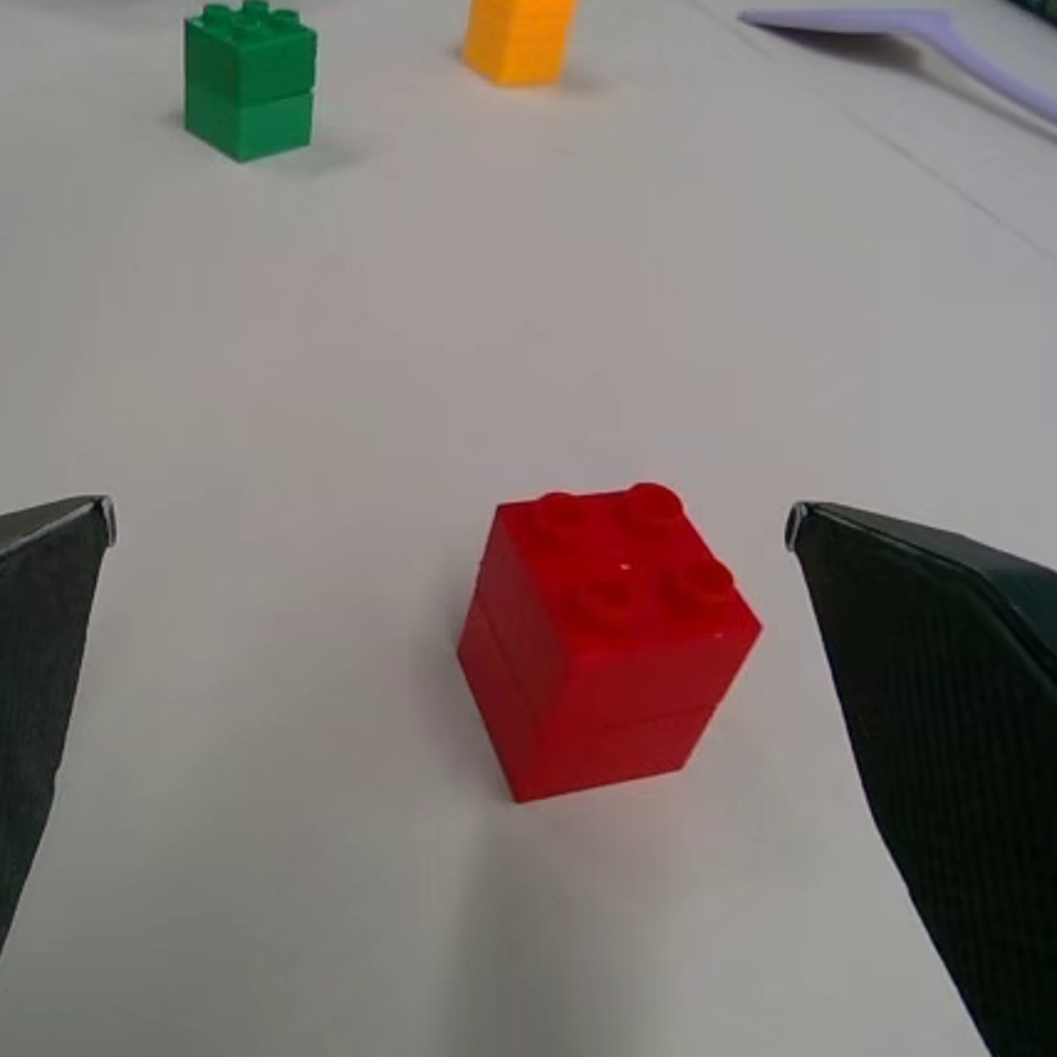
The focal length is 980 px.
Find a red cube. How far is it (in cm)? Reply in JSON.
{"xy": [612, 634], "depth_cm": 13.9}
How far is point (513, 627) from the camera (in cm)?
15.3
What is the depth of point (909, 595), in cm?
8.0
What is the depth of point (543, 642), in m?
0.144
